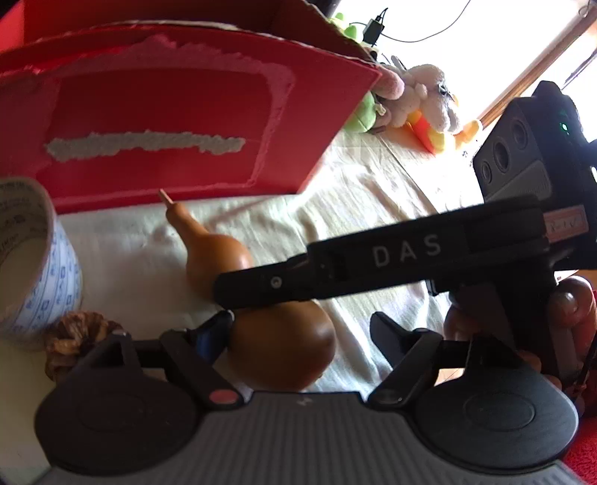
Query: How far would I have to move to get from the red box at (x=168, y=131) to the gourd at (x=284, y=351) in a straight line? Report lengths in centimetres. Round it. Leave out the unit.
Result: 13
Query: Not the pixel distance, the real one: how far is pixel (x=97, y=96) from pixel (x=351, y=185)? Report lengths in centimetres. Round it. Leave out the unit.
Result: 25
Query: Camera-to-red box at (x=168, y=131) range? Report lengths in centimetres. Round it. Leave out the unit.
Result: 13
Query: So is pixel (x=315, y=72) further from the camera than 7 cm, would you say?
Result: yes
Query: Tell me how far into the scene the gourd at (x=284, y=351) sits, measured from the camera. Report lengths in centimetres. Round it. Leave out the unit.
Result: 11
